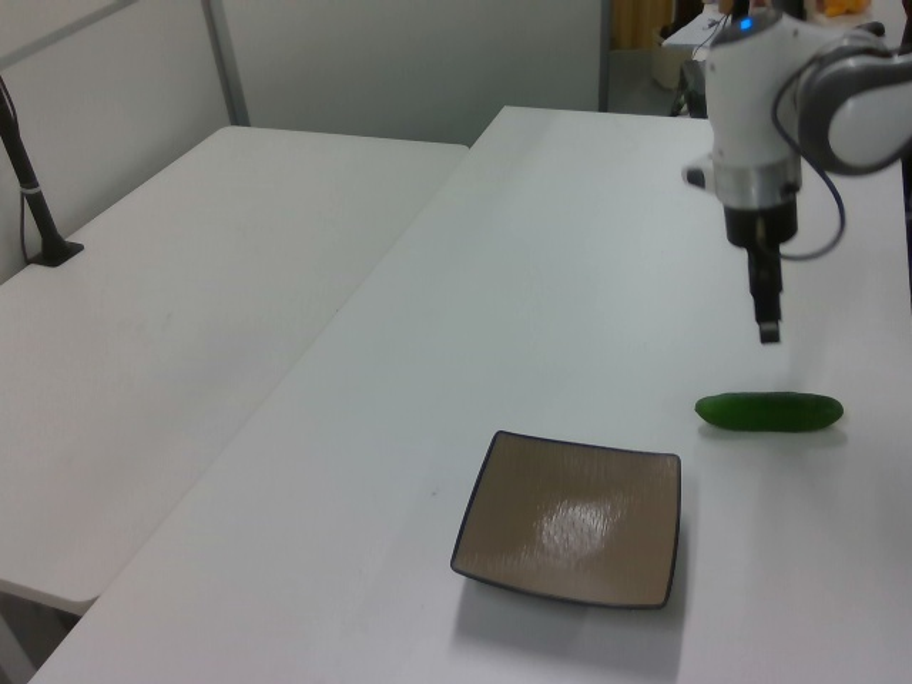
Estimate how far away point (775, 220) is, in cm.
92.4
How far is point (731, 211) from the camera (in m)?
0.944
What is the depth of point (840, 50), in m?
0.814
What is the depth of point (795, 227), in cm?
94.5
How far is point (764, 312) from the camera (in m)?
0.953
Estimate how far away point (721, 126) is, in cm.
87.9
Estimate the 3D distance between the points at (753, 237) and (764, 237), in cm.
1.2
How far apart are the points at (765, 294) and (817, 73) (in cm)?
23.7
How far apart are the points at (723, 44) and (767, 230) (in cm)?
20.4
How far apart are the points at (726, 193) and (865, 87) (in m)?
0.196
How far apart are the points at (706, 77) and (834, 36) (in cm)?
12.2
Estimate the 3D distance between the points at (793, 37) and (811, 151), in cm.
12.1
